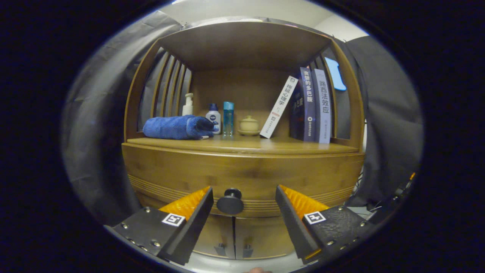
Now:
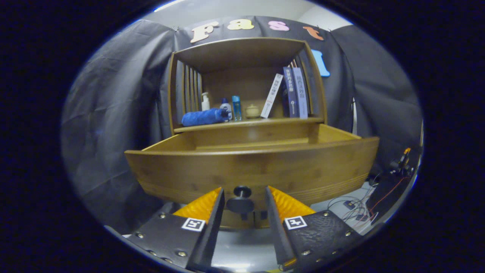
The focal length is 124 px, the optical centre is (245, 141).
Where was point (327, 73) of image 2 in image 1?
[343, 87]
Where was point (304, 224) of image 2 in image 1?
on the gripper
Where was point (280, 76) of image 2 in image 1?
[294, 80]
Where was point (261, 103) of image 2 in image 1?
[263, 116]
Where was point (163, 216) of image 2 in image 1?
on the gripper
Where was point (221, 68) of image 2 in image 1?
[217, 65]
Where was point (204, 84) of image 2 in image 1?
[192, 84]
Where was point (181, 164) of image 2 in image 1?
moved
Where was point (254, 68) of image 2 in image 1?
[259, 70]
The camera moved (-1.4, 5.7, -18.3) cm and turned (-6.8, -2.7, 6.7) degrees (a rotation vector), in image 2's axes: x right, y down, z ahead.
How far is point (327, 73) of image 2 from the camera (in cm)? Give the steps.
In image 1: (343, 87)
Lens distortion: too large to triangulate
Depth ≈ 63.7 cm
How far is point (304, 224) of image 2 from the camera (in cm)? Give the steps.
In image 1: it moves with the camera, so can't triangulate
Depth ≈ 5.7 cm
